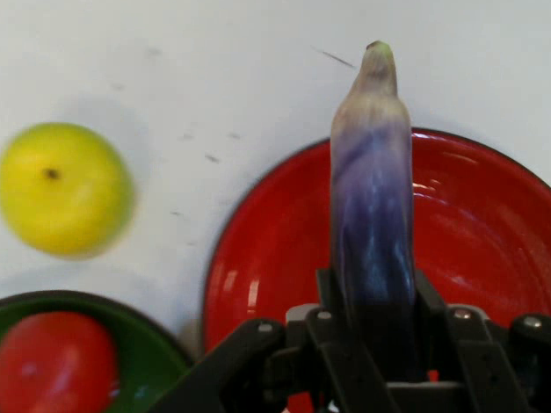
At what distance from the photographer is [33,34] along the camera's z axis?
426mm

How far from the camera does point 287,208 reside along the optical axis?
35.5 centimetres

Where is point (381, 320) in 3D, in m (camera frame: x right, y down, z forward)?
(0.030, 0.032, 0.150)

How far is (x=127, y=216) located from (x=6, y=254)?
0.10m

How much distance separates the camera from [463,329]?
12.6cm

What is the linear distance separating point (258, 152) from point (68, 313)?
165 millimetres

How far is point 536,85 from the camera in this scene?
0.39m

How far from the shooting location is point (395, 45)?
40.0cm

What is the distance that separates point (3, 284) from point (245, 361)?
308 millimetres

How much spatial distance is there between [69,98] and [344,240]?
1.053ft

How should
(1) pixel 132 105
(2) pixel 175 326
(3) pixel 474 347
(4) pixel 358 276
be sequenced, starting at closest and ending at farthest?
(3) pixel 474 347
(4) pixel 358 276
(2) pixel 175 326
(1) pixel 132 105

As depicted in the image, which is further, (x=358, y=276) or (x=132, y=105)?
(x=132, y=105)

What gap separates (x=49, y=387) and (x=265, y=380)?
0.678 feet

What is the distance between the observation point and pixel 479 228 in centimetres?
35.4

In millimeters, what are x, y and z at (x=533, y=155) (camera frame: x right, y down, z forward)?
(179, -36, 373)

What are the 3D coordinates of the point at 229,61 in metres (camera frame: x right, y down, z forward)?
(-0.035, -0.111, 0.408)

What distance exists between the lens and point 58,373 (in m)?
0.29

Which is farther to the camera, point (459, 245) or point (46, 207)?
point (459, 245)

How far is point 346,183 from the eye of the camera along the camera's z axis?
0.513 feet

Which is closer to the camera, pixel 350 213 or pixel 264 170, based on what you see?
pixel 350 213

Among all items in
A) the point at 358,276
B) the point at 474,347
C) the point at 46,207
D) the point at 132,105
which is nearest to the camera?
the point at 474,347

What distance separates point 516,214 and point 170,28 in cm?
28.8

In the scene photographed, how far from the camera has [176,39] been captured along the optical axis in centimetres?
41.6
